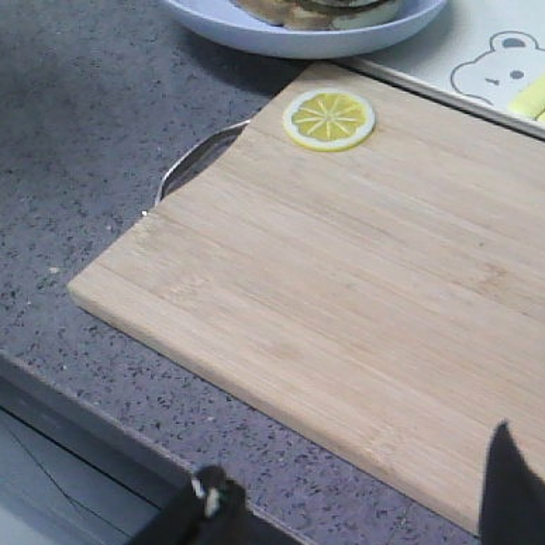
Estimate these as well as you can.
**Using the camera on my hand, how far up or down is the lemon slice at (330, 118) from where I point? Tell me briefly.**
Move 1.5in up.

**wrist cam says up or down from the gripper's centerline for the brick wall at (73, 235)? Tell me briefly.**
I don't see any brick wall in this image.

